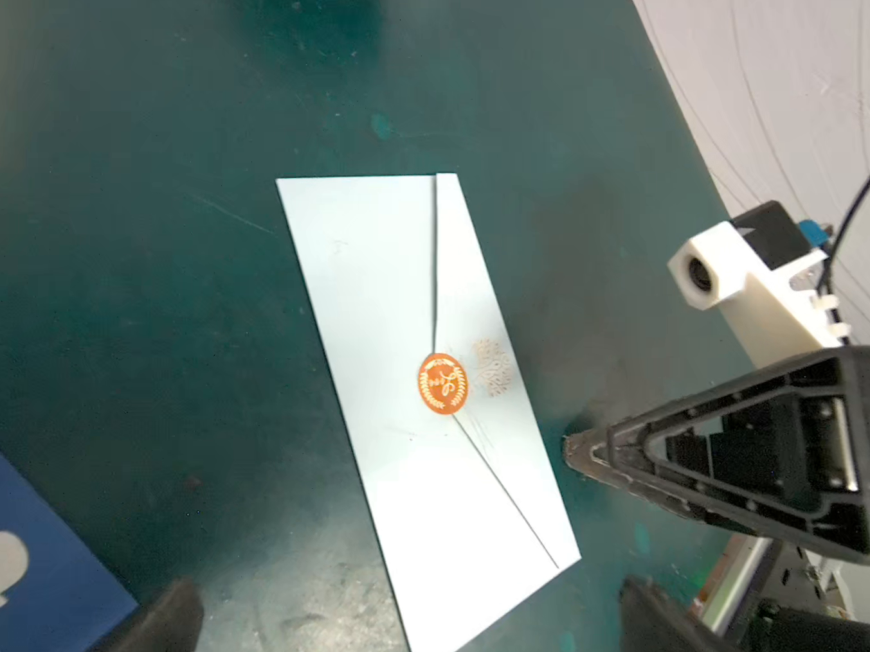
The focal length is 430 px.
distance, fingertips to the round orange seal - 13.6 cm
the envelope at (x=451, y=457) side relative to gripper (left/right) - right
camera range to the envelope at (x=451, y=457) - 21.5 cm
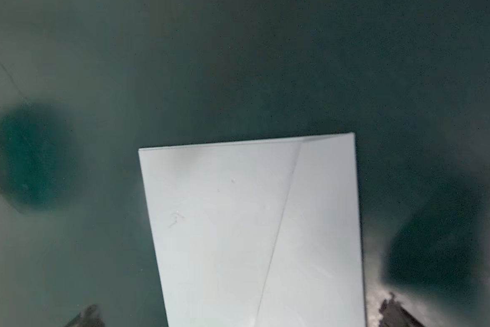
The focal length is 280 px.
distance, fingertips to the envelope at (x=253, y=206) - 4.6 cm
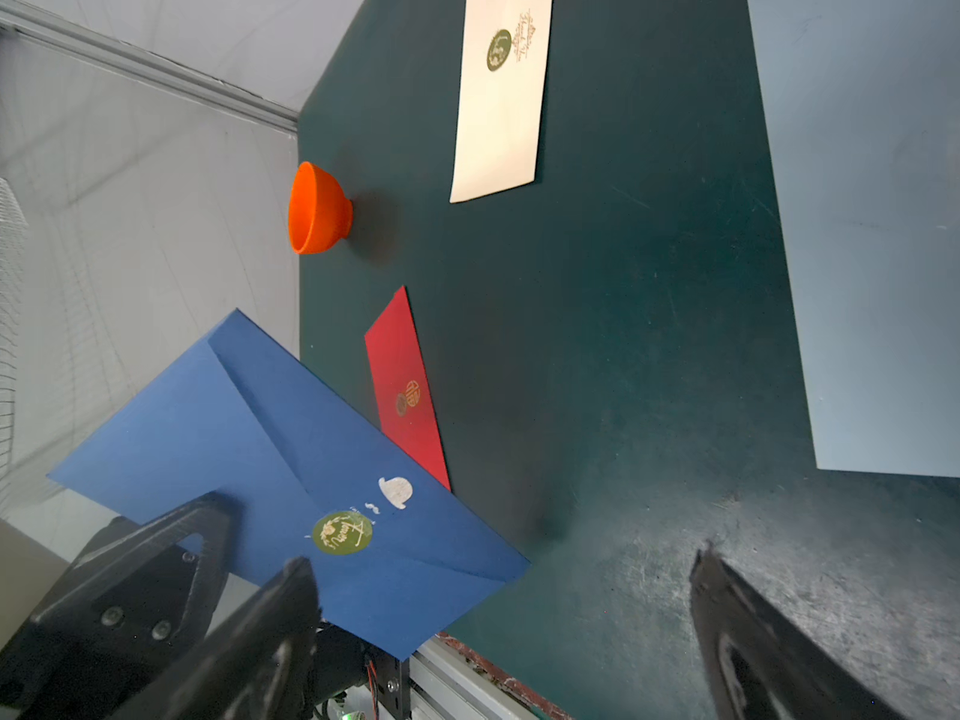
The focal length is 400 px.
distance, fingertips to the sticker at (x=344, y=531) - 14.9 cm
